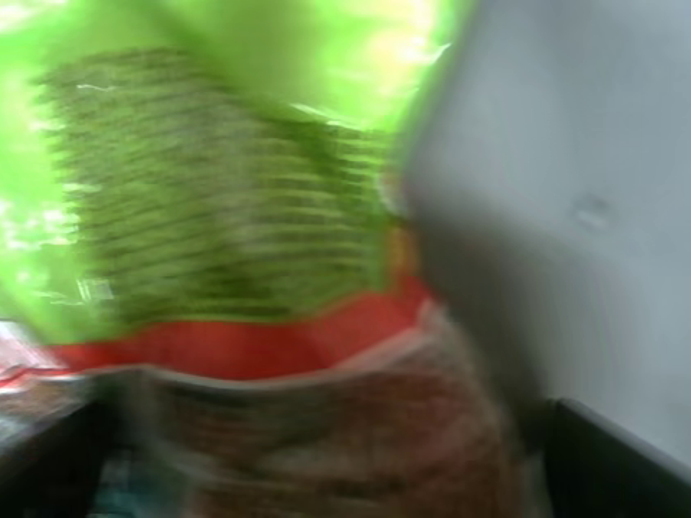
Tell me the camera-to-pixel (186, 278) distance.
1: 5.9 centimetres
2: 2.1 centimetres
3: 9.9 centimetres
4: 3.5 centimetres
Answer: 3
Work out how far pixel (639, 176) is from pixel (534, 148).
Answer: 2.1 centimetres.
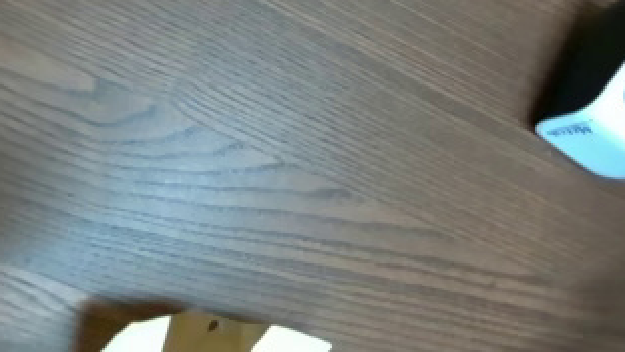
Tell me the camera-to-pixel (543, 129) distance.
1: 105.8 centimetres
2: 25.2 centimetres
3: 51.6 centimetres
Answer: 3
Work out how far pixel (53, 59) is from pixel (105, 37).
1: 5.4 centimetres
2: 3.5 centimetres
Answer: 2
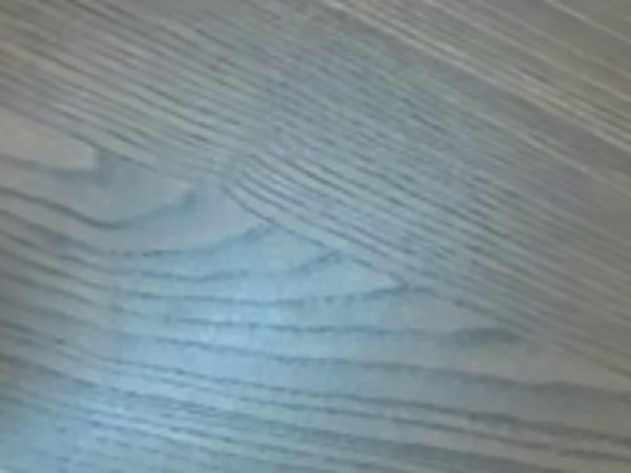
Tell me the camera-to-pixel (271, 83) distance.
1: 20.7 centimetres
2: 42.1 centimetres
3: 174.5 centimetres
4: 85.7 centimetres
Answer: 2
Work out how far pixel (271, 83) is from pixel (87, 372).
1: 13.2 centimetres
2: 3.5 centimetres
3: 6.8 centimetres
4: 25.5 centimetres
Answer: 1
